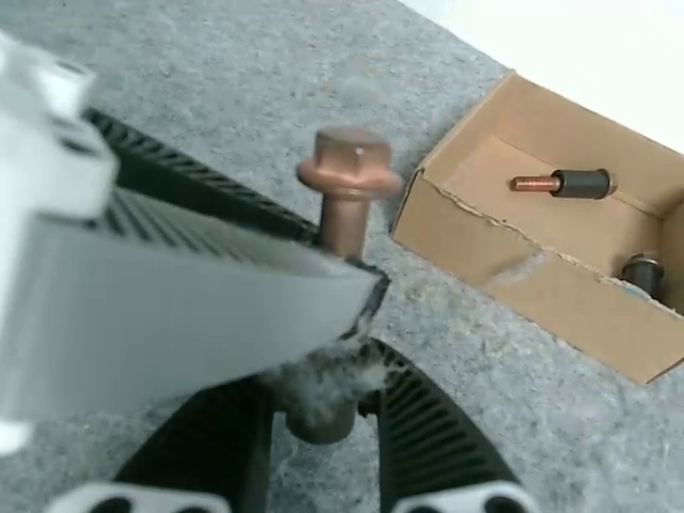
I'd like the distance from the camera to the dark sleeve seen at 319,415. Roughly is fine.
The depth is 4 in.
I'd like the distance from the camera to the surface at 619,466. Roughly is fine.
The depth is 8 in.
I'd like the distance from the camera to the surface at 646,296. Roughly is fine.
The depth is 8 in.
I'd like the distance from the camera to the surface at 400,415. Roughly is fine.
The depth is 4 in.
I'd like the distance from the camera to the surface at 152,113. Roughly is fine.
The depth is 12 in.
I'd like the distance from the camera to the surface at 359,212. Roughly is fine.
The depth is 4 in.
